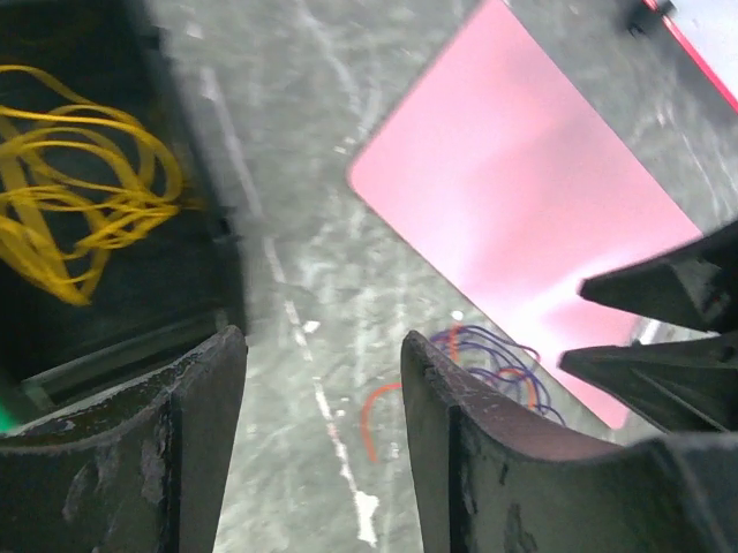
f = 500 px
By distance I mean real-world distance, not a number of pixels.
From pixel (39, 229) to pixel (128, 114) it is 8.2 cm.
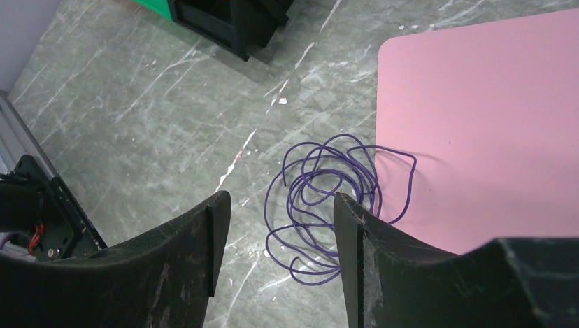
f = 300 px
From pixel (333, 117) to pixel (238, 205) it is 12.1 cm.
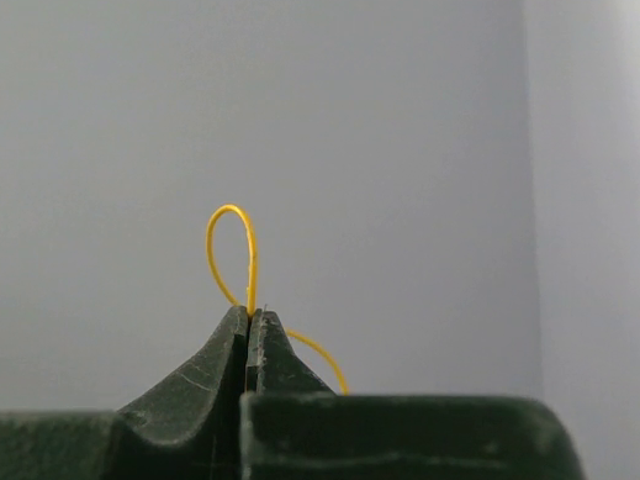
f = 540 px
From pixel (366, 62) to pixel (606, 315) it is 39.7 cm.
